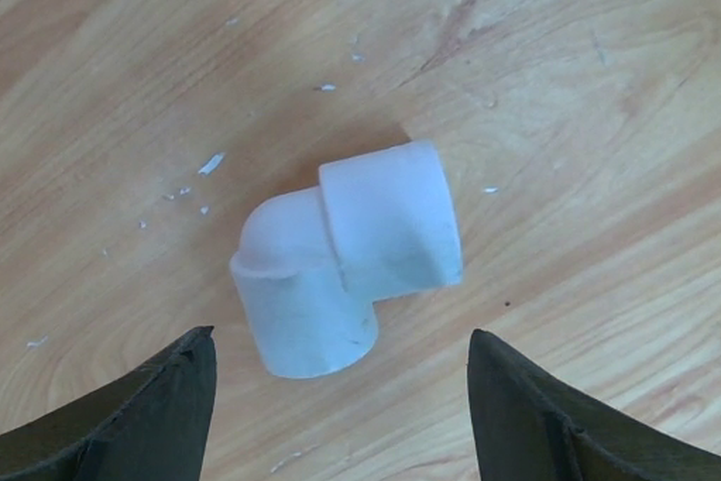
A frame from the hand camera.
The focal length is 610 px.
How far am I from the white fitting at (x=350, y=241), measured at the fingertips, in inches? -> 0.9
